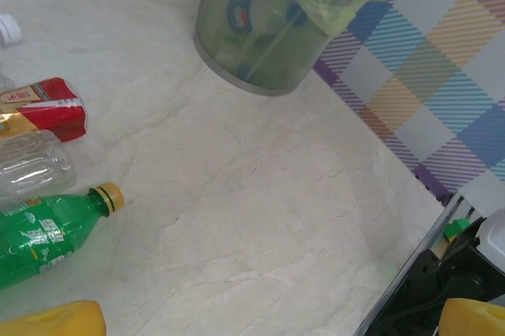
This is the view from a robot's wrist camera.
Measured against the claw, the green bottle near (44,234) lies left.
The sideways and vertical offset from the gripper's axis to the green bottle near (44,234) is 18.0 centimeters to the left and 7.5 centimeters down.
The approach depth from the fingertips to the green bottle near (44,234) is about 15.7 centimeters.
